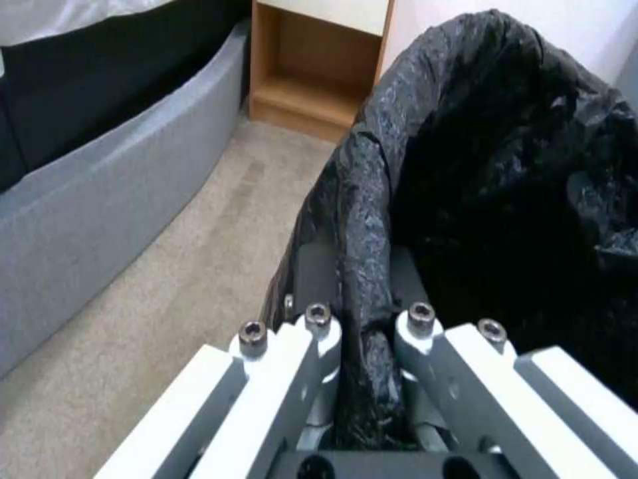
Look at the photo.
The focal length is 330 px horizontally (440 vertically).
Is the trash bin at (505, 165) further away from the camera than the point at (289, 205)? Nope.
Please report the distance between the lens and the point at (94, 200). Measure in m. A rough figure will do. 0.52 meters.
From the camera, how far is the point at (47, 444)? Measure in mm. 418 millimeters.
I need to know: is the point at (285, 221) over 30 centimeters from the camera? Yep.
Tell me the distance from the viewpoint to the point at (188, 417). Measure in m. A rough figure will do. 0.06 meters.
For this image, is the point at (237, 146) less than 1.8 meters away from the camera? Yep.
